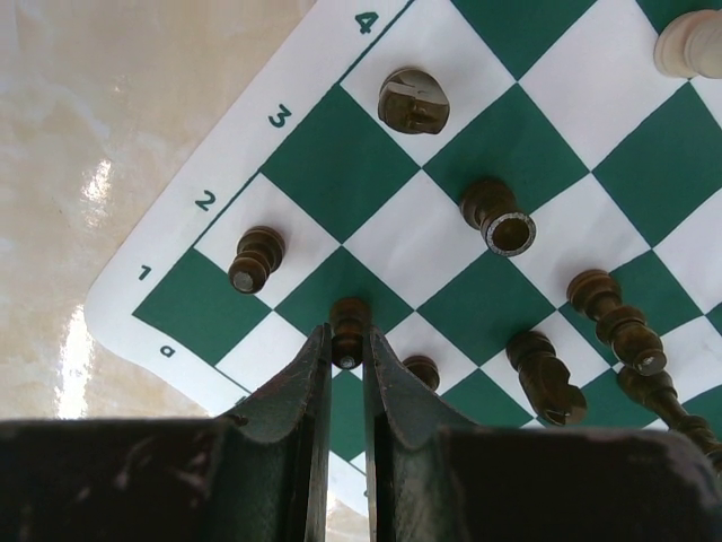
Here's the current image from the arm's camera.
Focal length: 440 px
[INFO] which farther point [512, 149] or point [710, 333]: point [710, 333]
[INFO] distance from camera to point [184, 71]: 5.2 inches
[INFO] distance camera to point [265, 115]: 5.3 inches
